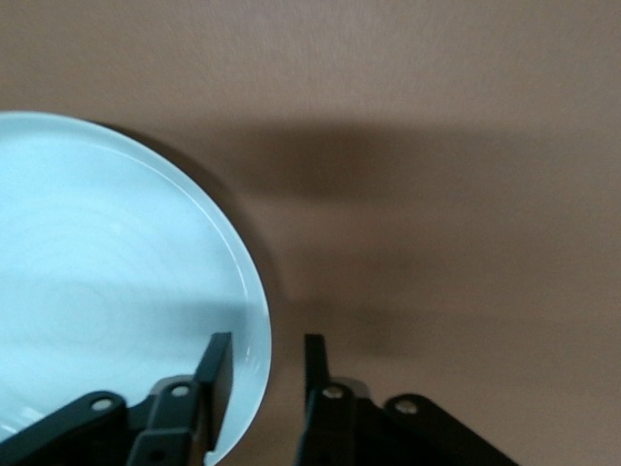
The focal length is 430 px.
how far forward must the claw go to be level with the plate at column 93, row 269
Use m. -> About 0.034m
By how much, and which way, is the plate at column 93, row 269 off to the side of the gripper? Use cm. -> 8.1cm to the left
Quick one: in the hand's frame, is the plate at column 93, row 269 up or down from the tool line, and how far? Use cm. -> 2.7cm up
